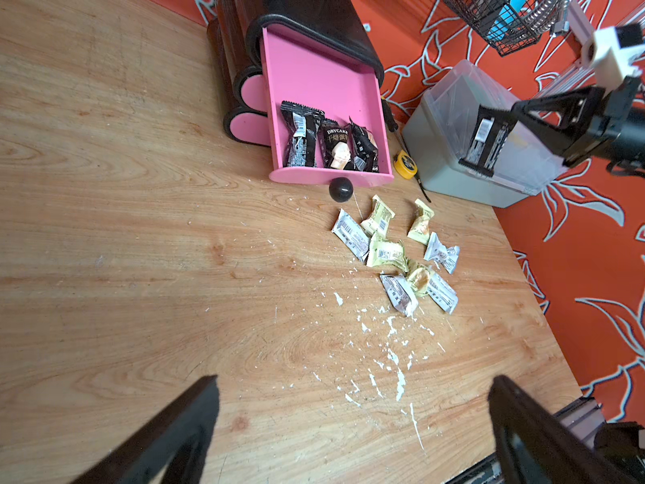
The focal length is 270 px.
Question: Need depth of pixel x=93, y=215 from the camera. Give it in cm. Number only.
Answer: 29.0

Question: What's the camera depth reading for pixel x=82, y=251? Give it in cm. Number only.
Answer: 27.3

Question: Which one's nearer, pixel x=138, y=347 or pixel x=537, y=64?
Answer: pixel x=138, y=347

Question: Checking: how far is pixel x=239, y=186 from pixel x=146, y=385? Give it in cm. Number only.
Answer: 23.1

